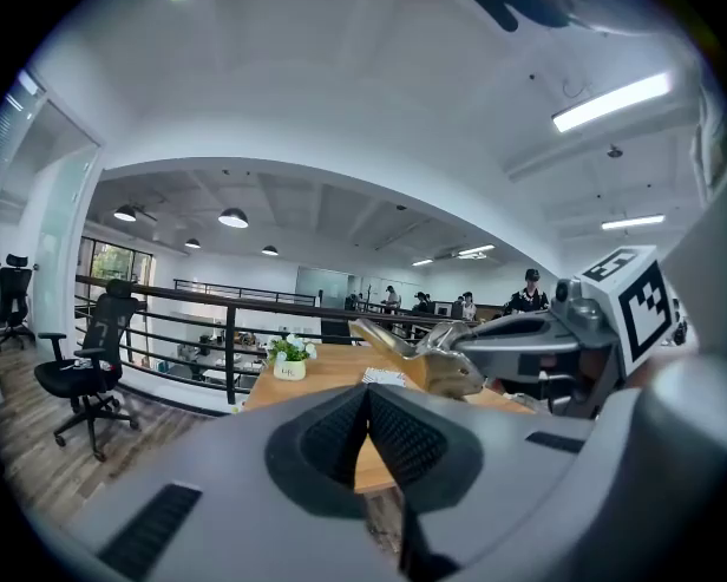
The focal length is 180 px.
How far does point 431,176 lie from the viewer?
63.73 inches

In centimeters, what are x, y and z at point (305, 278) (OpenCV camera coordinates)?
(-204.7, -46.0, 606.0)

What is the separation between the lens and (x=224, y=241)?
489.7 centimetres

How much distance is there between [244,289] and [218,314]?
1.254 metres

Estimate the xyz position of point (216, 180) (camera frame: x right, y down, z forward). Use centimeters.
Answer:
(-338.0, -258.7, 302.4)

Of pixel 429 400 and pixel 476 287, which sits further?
pixel 476 287

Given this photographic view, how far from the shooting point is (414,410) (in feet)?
0.222

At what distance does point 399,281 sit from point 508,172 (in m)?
4.486

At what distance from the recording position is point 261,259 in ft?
18.346

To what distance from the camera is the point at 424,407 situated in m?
0.067

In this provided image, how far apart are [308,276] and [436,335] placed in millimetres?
6292

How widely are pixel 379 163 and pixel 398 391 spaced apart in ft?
5.998

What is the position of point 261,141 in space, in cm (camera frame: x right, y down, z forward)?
(-86.2, -128.1, 112.7)

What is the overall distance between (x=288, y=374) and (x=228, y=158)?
1718mm

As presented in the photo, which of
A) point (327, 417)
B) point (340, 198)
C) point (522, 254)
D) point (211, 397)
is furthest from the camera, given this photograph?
point (340, 198)

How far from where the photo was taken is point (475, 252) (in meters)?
4.427

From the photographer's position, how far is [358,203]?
4.197 m

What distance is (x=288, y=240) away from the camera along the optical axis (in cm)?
567.4

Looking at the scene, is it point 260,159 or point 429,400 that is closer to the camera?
point 429,400

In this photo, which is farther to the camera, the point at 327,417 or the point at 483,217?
the point at 483,217

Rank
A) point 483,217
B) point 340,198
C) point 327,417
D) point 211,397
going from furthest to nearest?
1. point 340,198
2. point 483,217
3. point 211,397
4. point 327,417

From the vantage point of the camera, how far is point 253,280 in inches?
217.05

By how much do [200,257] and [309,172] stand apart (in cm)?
619.1
